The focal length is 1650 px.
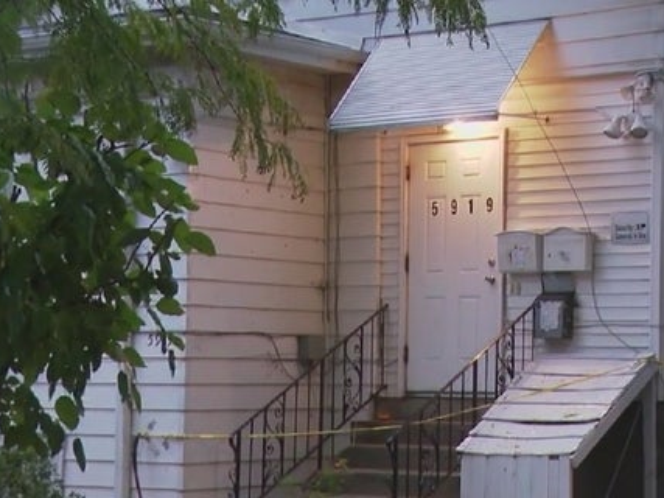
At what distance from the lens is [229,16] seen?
8604 mm

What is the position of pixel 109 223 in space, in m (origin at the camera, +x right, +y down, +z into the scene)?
(-0.75, -0.09, 5.58)

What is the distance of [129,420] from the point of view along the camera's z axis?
1268cm

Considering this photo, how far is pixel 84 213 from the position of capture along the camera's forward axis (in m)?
5.37

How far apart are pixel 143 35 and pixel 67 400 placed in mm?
3355

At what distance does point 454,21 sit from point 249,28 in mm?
1335

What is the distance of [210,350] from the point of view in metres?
12.6

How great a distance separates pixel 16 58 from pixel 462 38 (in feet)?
24.2

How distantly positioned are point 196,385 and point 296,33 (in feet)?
9.52

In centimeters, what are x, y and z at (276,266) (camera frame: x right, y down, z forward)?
(-45, 14, 1329)

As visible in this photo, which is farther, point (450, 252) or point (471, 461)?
point (450, 252)

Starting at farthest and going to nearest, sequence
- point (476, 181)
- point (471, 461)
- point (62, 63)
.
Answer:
1. point (476, 181)
2. point (471, 461)
3. point (62, 63)

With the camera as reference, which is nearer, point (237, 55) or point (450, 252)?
point (237, 55)

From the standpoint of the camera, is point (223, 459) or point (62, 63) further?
point (223, 459)

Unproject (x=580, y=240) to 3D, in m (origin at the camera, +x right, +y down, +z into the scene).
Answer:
(1.85, -0.06, 12.24)

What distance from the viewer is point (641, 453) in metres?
12.2

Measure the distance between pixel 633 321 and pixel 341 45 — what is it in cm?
331

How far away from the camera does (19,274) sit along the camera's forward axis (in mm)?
5342

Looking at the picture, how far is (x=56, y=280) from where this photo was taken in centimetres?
547

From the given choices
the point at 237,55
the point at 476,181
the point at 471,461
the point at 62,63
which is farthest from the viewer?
the point at 476,181

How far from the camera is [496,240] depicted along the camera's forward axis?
41.7 feet

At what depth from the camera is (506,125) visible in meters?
12.8

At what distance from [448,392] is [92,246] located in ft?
25.1
